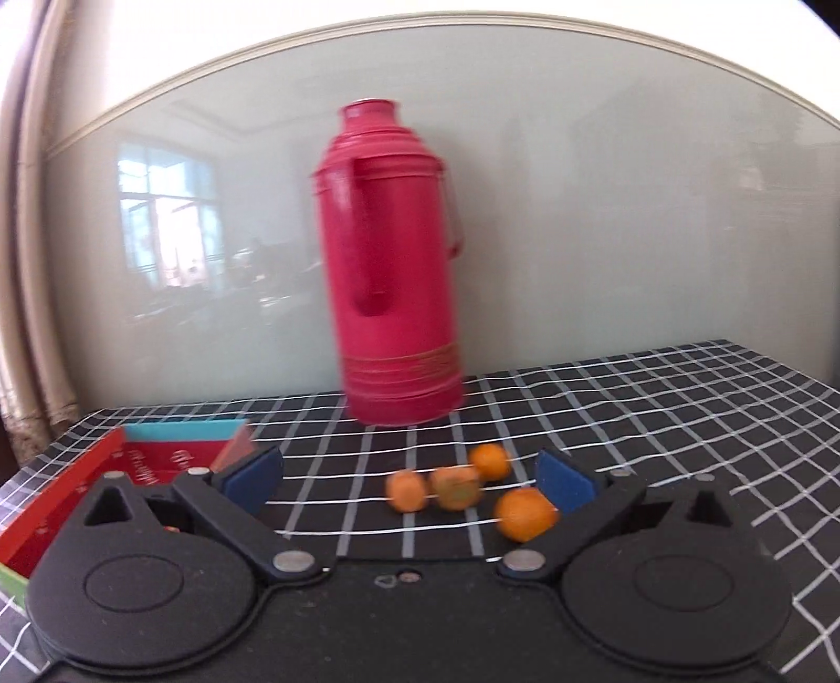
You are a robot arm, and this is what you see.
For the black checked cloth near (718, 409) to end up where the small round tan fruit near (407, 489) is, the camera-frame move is 34.7 centimetres left, 4.0 centimetres down and 5.4 centimetres back.
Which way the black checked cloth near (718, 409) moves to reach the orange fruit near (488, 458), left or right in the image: left.
